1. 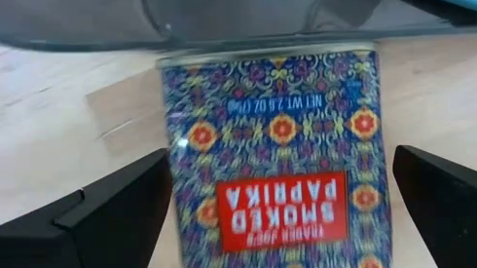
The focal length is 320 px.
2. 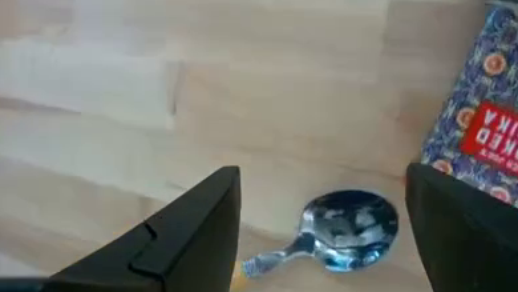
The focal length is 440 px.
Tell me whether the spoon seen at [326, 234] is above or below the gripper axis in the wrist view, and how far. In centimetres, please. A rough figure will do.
down 8 centimeters
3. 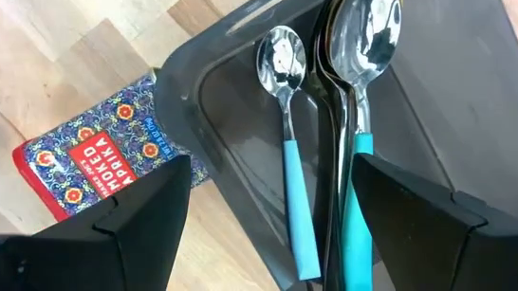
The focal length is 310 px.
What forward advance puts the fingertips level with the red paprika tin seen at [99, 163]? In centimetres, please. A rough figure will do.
5 centimeters
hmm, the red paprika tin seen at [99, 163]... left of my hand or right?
left
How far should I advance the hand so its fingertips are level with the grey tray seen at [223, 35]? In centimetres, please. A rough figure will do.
10 centimeters
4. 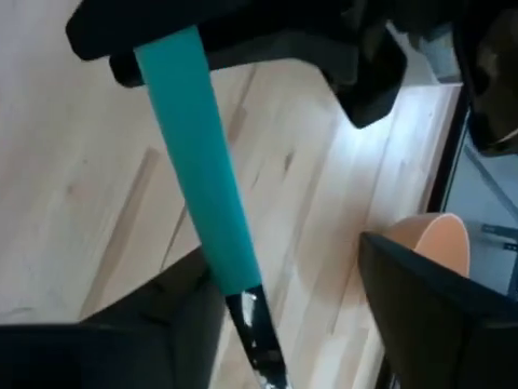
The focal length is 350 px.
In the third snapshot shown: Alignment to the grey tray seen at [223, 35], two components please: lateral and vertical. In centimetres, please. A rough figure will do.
left 3 centimeters, then up 4 centimeters
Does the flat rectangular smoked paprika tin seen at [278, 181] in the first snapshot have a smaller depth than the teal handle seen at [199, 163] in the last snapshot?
no
